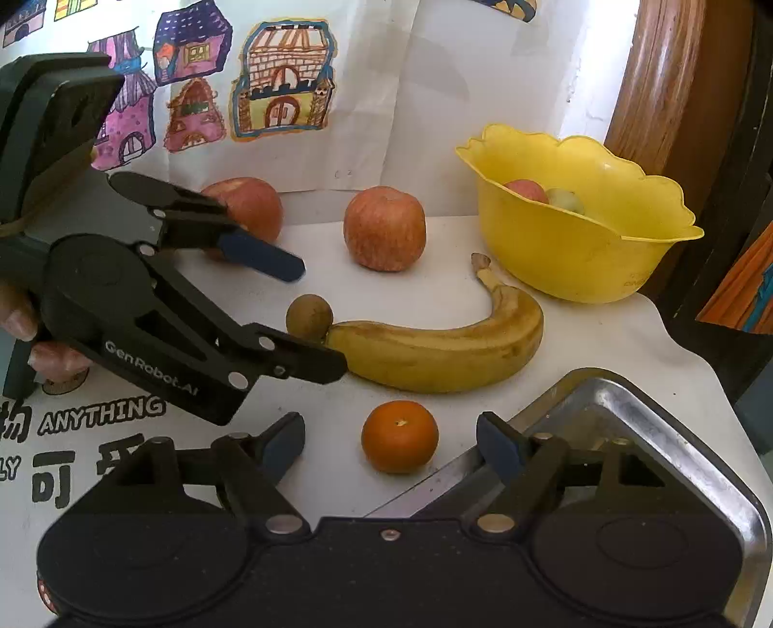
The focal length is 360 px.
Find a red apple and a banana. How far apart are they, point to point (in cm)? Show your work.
Red apple: pixel (385, 225), depth ~ 24.1 cm
Banana: pixel (487, 351), depth ~ 18.0 cm
Difference across the image ~ 9.8 cm
Depth difference = 24.1 - 18.0 = 6.1 cm
Total distance = sqrt(difference across the image**2 + depth difference**2) = sqrt(9.8**2 + 6.1**2) = 11.5 cm
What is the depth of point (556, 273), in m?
0.242
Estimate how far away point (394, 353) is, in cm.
17.7
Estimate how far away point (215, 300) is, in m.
0.222
